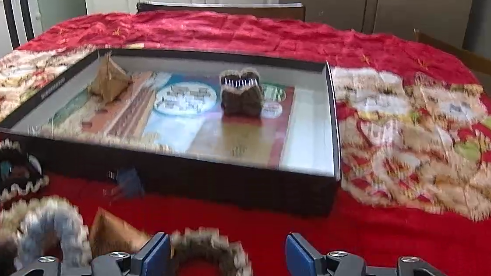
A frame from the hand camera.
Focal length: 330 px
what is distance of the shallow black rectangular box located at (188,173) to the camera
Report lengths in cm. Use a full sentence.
From the viewpoint of this photo, the shallow black rectangular box located at (188,173) is 23.3 cm away.
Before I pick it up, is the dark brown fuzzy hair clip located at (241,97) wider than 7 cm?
No
